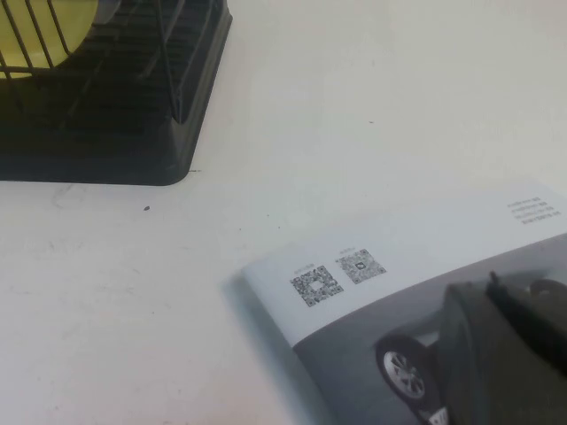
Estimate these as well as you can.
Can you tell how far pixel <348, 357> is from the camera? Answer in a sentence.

Its depth is about 24.7 cm.

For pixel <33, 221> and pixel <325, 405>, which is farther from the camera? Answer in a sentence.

The more distant is pixel <33, 221>.

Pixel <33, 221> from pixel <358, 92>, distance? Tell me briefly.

Roughly 27.2 cm.

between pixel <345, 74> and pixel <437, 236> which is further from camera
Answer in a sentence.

That would be pixel <345, 74>.

